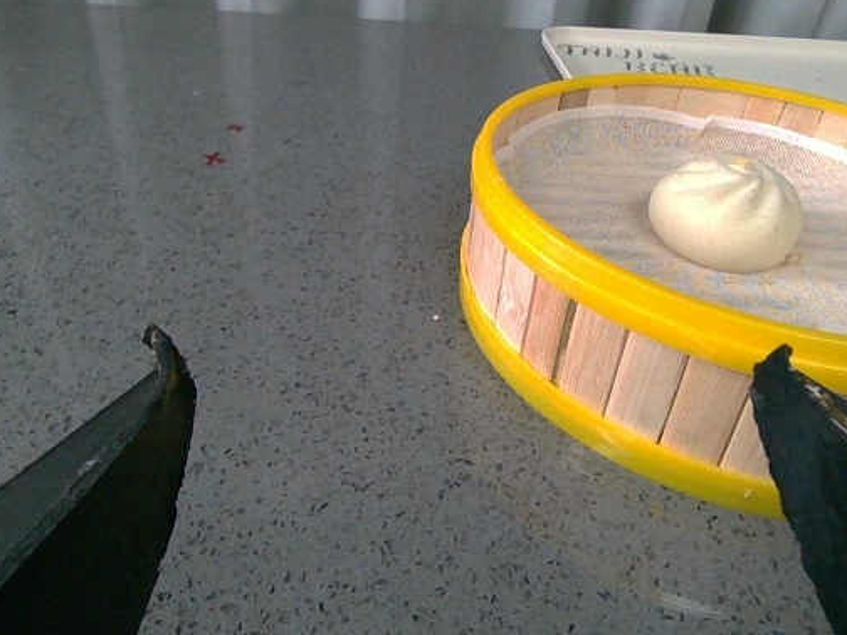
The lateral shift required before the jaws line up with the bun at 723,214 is 11.5 centimeters to the right.
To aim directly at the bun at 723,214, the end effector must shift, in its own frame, down.
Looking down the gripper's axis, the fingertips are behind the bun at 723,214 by 15.4 centimeters.
